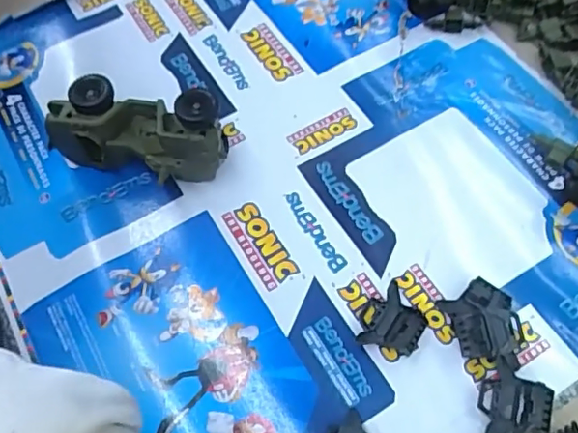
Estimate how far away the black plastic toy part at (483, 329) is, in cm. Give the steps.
Edge pixels: (470, 282), (517, 370)
Physical size ≈ 8.9 cm
Size in the image = √((517 - 470)² + (370 - 282)²) = 100 px
Focal length ≈ 550 px
Distance from the camera = focal length · physical size / size in the image = 550 · 8.9 / 100 = 49.0 cm
